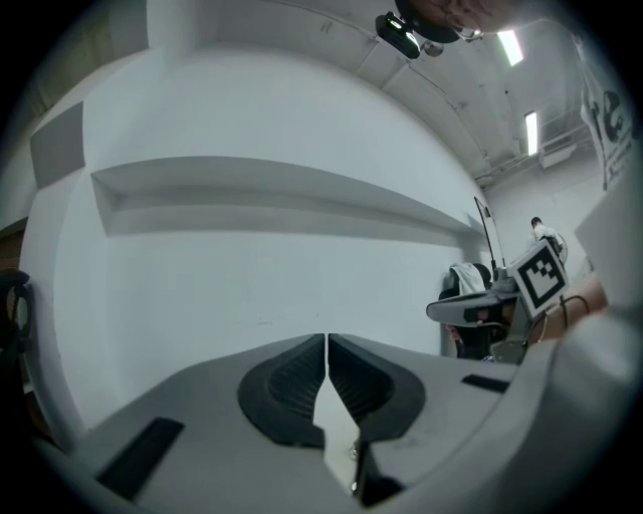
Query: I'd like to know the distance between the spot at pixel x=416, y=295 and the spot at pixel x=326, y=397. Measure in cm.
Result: 65.9 centimetres
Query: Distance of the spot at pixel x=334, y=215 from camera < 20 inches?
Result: no
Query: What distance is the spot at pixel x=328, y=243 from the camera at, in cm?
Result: 58.1 centimetres
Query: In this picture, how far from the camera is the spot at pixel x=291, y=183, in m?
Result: 0.483 metres
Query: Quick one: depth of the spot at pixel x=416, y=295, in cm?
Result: 74.1 centimetres
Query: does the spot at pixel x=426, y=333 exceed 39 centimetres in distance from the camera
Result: yes
